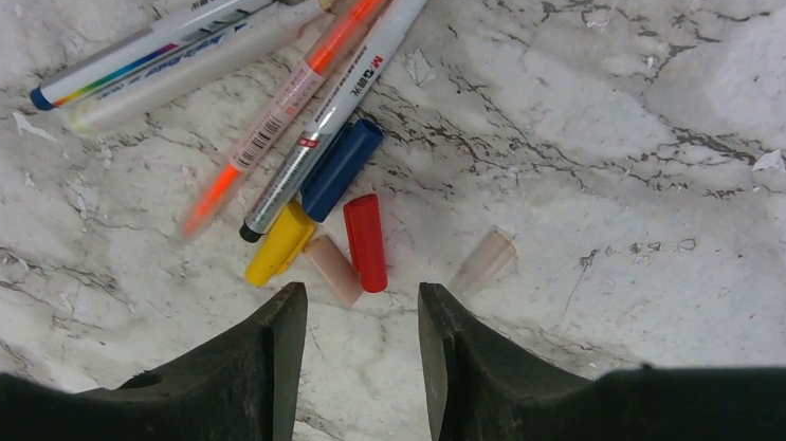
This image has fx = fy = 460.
Input: Across, is the blue cap located at (x=329, y=179) bigger than 30 millimeters?
a: Yes
b: No
Output: b: No
Input: The blue cap located at (x=329, y=179) length?
a: 177 millimeters
b: 86 millimeters
c: 42 millimeters
d: 367 millimeters
Output: c: 42 millimeters
Input: In three-dimensional space, how far apart are the blue cap located at (x=329, y=179) and the pale pink cap located at (x=323, y=253)?
a: 7 millimeters
b: 11 millimeters
c: 34 millimeters
d: 20 millimeters
Output: c: 34 millimeters
Input: How wide does the yellow cap located at (x=289, y=236) measure?
a: 130 millimeters
b: 63 millimeters
c: 15 millimeters
d: 31 millimeters
Output: c: 15 millimeters
Input: which is deeper the red cap located at (x=360, y=210) or the orange pen
a: the red cap
b: the orange pen
Output: a: the red cap
